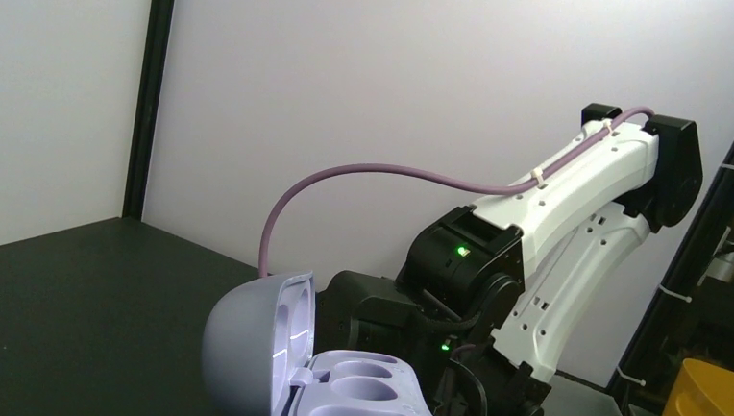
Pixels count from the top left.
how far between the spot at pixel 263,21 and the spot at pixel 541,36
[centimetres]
Approx. 46.8 cm
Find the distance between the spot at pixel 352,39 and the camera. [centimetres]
Approx. 71.2 cm
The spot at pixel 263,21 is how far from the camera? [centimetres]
Approx. 74.1 cm
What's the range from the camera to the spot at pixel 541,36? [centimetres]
Approx. 64.8 cm
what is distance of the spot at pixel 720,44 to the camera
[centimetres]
Approx. 60.1 cm
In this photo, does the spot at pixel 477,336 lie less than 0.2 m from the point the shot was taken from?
No
